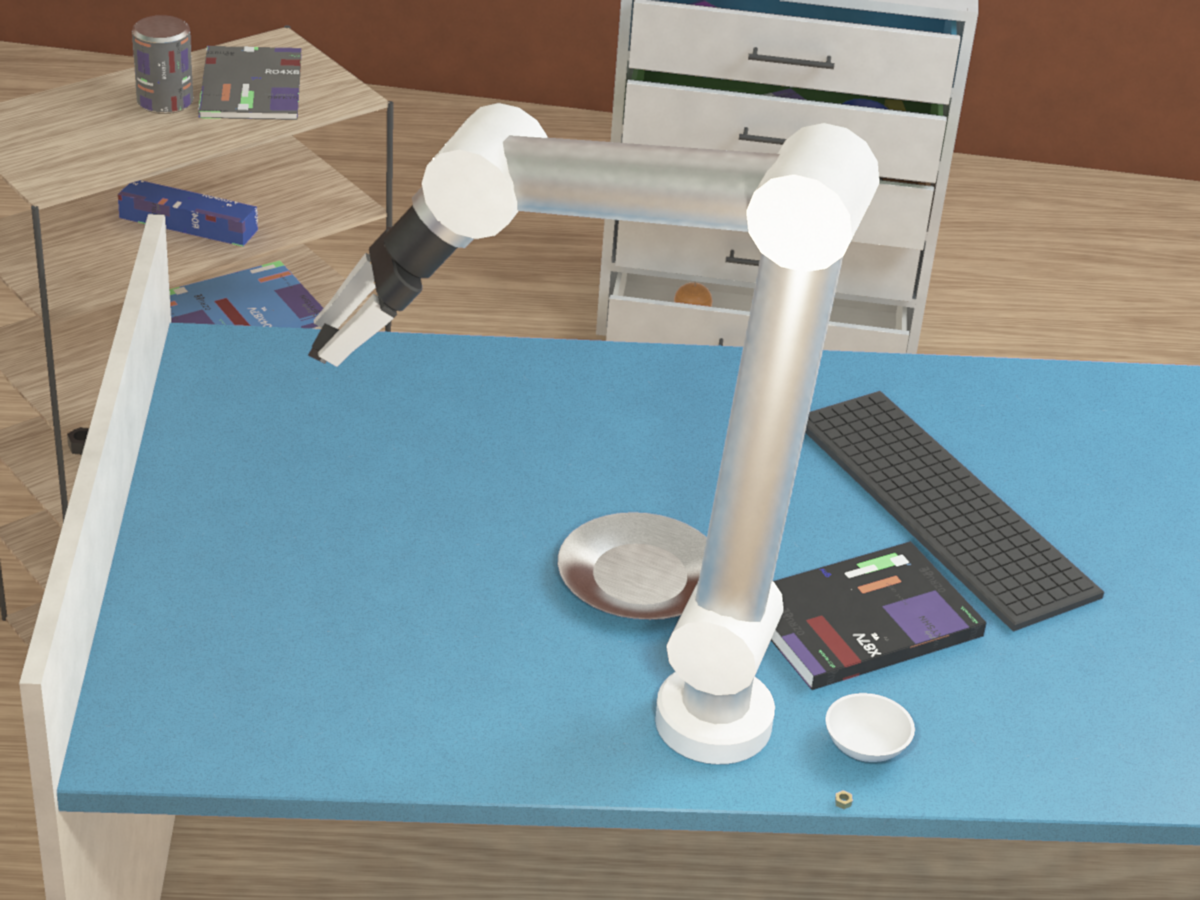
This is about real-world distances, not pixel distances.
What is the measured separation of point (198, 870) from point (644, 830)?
619 mm

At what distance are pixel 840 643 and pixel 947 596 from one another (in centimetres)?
15.5

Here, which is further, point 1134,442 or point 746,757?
point 1134,442

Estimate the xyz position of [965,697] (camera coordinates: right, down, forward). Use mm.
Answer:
(391, 265, 2381)

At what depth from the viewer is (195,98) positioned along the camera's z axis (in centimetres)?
297.5

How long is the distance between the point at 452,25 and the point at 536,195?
2.80 meters

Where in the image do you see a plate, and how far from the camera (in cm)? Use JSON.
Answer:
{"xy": [633, 564], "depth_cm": 251.7}

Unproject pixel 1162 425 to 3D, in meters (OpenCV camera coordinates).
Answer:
(0.710, -0.031, 2.812)

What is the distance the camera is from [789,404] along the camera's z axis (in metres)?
2.03

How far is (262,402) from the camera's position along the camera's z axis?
2727 mm

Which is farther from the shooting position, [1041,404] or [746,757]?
[1041,404]

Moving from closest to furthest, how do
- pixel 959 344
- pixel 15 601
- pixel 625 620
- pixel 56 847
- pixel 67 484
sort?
pixel 56 847 < pixel 625 620 < pixel 67 484 < pixel 15 601 < pixel 959 344

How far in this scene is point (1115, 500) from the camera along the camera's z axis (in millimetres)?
2679

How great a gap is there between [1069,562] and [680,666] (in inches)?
22.56

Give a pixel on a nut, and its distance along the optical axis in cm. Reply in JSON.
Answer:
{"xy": [845, 797], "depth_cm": 224.5}

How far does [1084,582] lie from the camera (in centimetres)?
252.3

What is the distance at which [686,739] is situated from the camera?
7.425ft

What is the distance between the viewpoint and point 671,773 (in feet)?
7.42

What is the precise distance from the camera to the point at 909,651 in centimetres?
241.5
